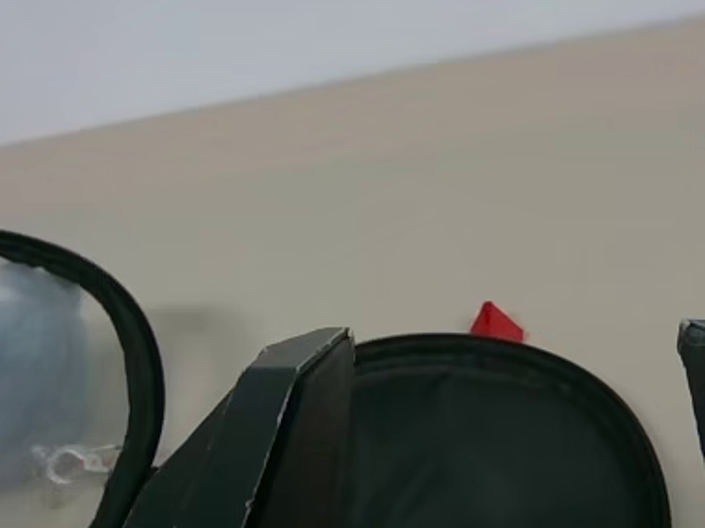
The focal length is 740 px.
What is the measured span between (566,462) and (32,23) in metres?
0.532

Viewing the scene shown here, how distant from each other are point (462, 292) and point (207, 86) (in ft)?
1.191

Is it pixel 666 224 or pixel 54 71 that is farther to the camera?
pixel 54 71

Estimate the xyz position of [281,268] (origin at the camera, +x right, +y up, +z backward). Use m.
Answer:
(-0.033, -0.002, -0.355)

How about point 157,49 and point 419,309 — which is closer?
point 419,309

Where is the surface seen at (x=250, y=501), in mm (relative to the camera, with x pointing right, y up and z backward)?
(-9, -20, -63)

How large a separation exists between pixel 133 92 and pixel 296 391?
0.572 m

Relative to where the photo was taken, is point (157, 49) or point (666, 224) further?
point (157, 49)

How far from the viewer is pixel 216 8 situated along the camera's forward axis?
1.833ft

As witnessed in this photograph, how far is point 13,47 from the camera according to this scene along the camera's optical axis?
591 mm

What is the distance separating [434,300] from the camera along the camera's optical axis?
0.999ft

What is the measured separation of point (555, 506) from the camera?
20.5cm

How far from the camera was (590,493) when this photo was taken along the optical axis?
0.672 feet

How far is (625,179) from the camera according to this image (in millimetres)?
351

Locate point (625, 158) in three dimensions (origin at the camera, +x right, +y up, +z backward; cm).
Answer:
(14.3, 5.5, -37.1)

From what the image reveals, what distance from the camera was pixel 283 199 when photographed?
0.433 m

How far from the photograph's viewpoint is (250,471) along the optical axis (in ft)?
0.217

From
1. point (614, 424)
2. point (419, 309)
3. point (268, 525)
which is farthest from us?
point (419, 309)

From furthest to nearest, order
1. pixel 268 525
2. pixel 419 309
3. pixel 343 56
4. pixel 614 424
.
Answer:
pixel 343 56 > pixel 419 309 > pixel 614 424 > pixel 268 525

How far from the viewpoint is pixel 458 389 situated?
0.826 ft

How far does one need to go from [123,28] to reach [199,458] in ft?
1.850

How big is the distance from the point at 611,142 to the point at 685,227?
0.101m

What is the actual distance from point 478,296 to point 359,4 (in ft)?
1.060
